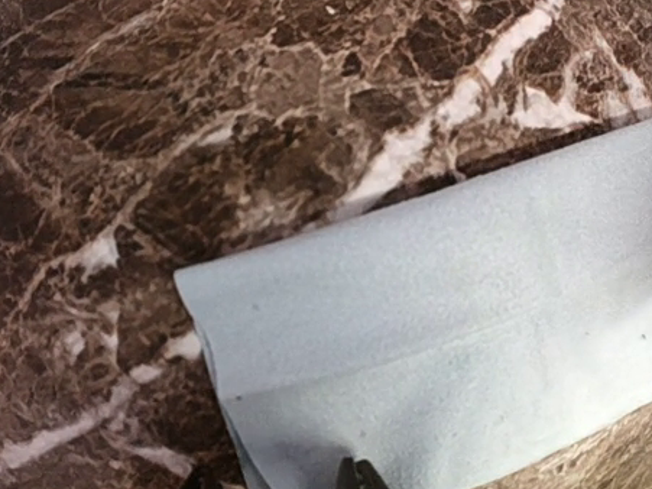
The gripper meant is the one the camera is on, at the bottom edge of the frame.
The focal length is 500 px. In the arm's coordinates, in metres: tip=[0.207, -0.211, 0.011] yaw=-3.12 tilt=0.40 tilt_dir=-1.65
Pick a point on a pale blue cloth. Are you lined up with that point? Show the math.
Pale blue cloth: at (448, 334)
Spot straight below the gripper: (282, 481)
Error right in the image ≈ 0.034 m
Error up in the image ≈ 0.030 m
Image right, in the arm's axes = (cos(yaw), sin(yaw)) = (cos(-3.12), sin(-3.12)) = (-1.000, -0.022)
Image up, in the arm's axes = (-sin(yaw), cos(yaw)) = (0.022, -1.000)
Move = error right · image right + error up · image up = 0.034 · (-1.000, -0.022) + 0.030 · (0.022, -1.000) = (-0.033, -0.031) m
Goal = tip + move = (0.207, -0.211) + (-0.033, -0.031) = (0.174, -0.242) m
Length of the move = √((-0.033)² + (-0.031)²) = 0.045 m
Lined up (within 0.02 m)? 0.045 ≥ 0.02, so no
